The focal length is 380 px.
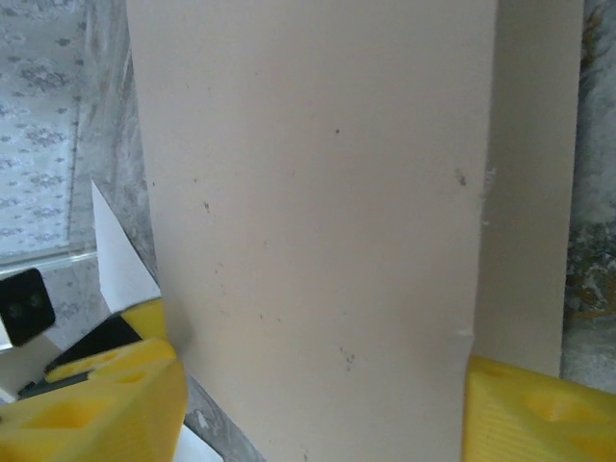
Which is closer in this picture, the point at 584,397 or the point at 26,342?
the point at 584,397

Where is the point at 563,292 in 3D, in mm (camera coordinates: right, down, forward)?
(65, 15, 95)

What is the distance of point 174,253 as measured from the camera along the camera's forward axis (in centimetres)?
21.5

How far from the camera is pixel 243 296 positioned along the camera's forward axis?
16.5 cm

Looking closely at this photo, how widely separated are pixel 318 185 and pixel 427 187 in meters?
0.038

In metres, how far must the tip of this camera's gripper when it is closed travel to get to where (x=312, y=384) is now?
0.049

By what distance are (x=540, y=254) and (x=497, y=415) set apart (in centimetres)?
4.4

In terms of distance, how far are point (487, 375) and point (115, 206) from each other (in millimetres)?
457

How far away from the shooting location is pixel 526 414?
2.46 inches

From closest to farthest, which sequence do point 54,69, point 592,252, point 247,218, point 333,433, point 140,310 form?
point 592,252
point 333,433
point 247,218
point 140,310
point 54,69

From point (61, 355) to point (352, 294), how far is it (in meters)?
0.222

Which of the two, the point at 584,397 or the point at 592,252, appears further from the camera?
the point at 592,252

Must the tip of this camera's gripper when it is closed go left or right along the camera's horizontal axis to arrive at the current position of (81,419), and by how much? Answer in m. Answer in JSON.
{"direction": "left", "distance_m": 0.045}

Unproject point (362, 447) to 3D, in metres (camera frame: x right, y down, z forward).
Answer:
(0.017, 0.070, 0.120)

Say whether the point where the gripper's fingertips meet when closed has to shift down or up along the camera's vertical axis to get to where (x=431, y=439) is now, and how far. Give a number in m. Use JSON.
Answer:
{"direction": "down", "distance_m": 0.018}

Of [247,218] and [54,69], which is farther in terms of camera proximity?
[54,69]

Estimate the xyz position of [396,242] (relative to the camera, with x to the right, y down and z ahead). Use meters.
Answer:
(0.023, 0.003, 0.098)

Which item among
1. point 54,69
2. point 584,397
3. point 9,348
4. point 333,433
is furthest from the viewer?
point 54,69

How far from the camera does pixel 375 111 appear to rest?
0.097 meters

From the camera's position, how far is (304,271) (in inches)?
5.11

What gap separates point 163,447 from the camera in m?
0.081

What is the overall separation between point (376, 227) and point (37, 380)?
237 mm

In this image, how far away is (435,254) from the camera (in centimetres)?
9.0

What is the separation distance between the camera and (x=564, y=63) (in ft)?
0.275

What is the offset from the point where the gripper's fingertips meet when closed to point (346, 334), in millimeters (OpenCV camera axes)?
(11, -3, 25)

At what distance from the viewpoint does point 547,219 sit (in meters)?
0.091

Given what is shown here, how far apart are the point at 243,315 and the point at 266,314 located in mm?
18
